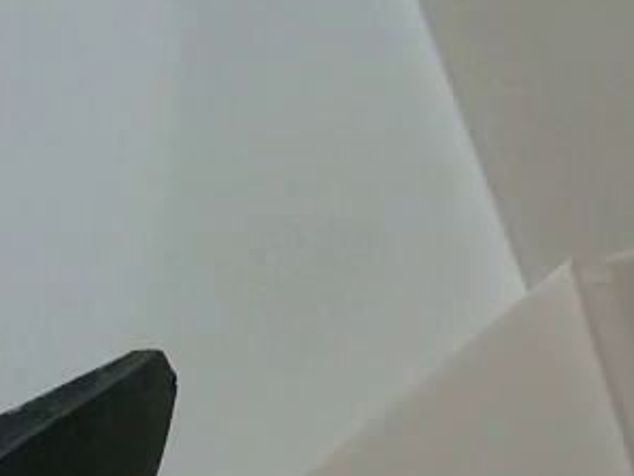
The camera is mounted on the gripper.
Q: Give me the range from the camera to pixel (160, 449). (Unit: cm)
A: 14.5 cm
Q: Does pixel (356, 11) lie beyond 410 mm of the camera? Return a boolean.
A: true
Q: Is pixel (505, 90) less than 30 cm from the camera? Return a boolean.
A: false
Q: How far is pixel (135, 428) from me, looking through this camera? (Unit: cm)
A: 13.4 cm
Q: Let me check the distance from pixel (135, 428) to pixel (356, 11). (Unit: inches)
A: 20.6 in
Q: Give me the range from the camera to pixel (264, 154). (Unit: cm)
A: 51.3 cm
